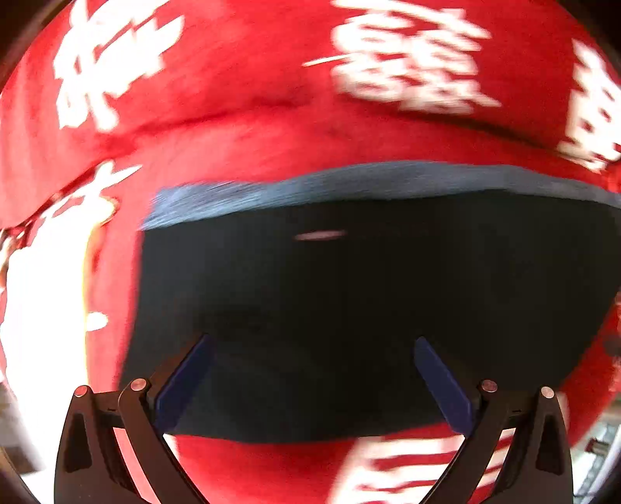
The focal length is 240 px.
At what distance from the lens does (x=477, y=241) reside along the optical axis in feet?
0.477

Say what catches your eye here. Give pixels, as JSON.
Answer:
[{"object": "dark navy pants", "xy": [349, 295]}]

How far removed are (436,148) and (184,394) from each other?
10.35 inches

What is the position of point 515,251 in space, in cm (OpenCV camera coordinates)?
(16.0, -0.9, 14.0)

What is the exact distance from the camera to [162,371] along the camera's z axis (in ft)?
0.236

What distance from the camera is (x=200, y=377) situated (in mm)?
94

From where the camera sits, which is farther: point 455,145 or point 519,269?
point 455,145

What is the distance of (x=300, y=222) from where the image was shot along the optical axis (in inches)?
6.09

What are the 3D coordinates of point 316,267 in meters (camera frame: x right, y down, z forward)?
(0.002, 0.003, 0.146)

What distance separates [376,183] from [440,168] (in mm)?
62

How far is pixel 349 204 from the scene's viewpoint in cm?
15.8

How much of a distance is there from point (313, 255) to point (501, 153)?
248mm

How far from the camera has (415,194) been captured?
0.514 feet

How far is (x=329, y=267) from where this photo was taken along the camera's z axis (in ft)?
0.478

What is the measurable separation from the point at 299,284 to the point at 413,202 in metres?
0.099

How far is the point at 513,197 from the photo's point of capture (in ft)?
0.505
